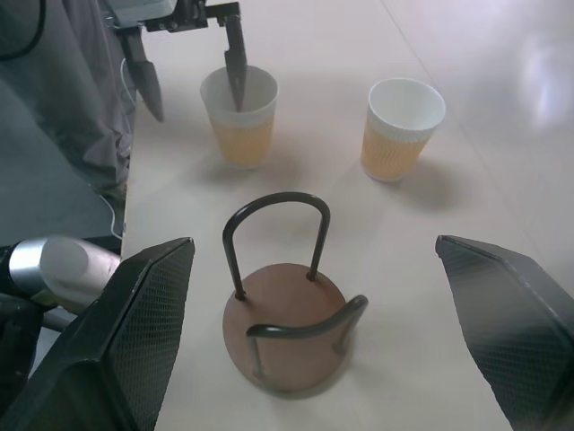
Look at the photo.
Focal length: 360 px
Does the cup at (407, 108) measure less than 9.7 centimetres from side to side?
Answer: yes
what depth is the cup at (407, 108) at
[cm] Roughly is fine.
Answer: 35
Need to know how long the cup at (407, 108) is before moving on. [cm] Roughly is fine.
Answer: 10
